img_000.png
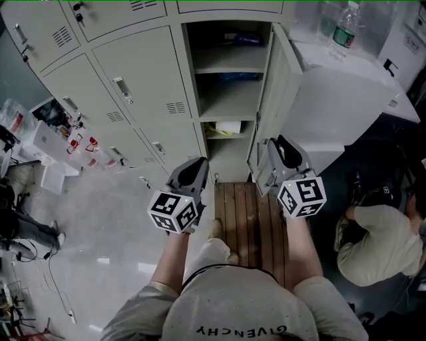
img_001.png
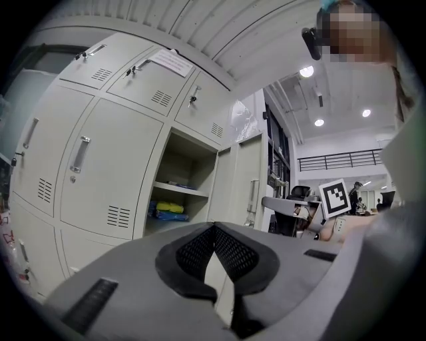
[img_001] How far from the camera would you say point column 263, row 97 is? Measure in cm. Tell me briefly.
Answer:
About 227.9 centimetres.
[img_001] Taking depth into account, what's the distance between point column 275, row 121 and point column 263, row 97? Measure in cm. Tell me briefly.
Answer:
It's about 190.6 centimetres.
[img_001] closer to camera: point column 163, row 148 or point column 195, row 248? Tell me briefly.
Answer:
Point column 195, row 248, I think.
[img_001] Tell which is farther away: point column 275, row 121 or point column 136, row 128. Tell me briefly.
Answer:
That's point column 275, row 121.
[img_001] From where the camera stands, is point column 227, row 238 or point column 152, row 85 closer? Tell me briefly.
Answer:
Closer: point column 227, row 238
